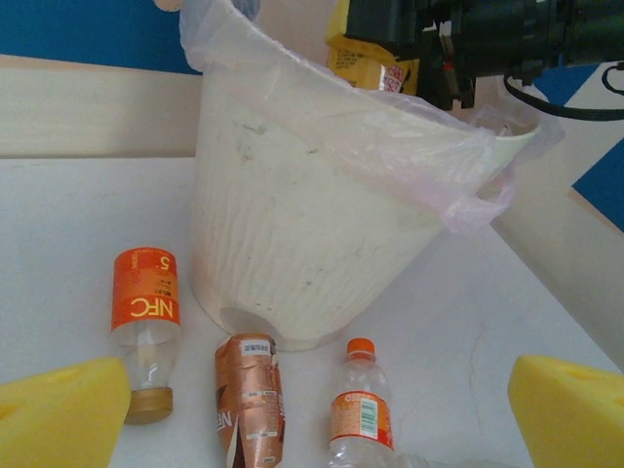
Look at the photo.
Q1. Distance of the brown bottle at pixel (251, 400) relative to the bin at pixel (293, 235)? Report lengths in centimeters. Number only.
A1. 14.4

Q2. Distance of point (380, 383) relative to point (285, 202)? Report lengths in centimeters. Number only.
A2. 22.1

Q3. Distance of the orange-labelled bottle at pixel (144, 323) relative to the orange-capped bottle at pixel (361, 410)? Report lengths in centimeters. Number only.
A3. 20.3

Q4. Distance of point (221, 38) relative to point (522, 318)? Report lengths in centimeters. Number only.
A4. 57.5

Q5. Distance of point (250, 119) relative to point (487, 170)? Report lengths in centimeters. Number only.
A5. 14.8

Q6. Camera-wise, point (221, 38) or point (522, 318), which is closer?
A6. point (221, 38)

